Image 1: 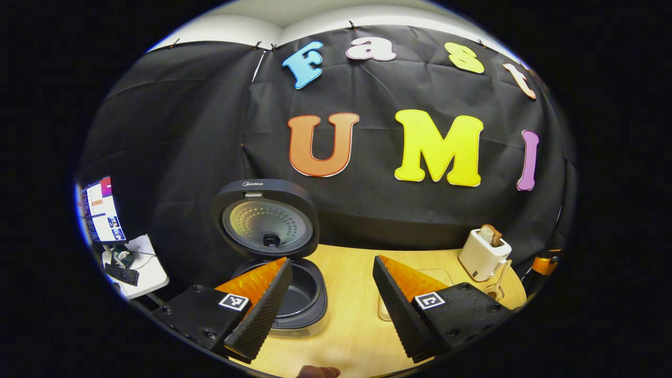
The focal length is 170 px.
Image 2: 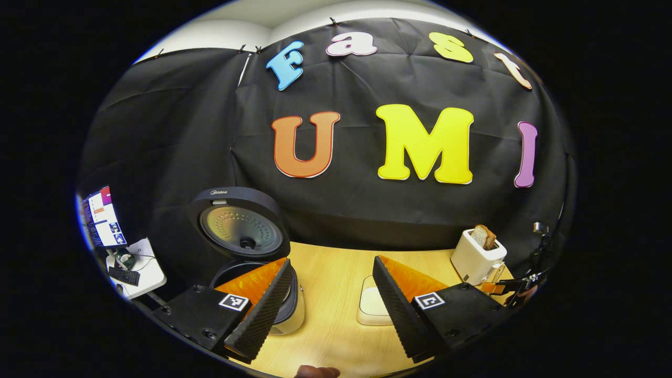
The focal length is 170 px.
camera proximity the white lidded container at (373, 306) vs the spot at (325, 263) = the white lidded container at (373, 306)
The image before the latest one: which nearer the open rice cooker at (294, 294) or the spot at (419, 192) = the open rice cooker at (294, 294)
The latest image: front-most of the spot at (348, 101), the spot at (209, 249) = the spot at (348, 101)
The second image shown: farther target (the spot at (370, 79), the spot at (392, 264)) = the spot at (370, 79)
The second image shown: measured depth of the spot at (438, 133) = 40.7cm
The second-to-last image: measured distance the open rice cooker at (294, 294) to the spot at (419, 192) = 52.5cm
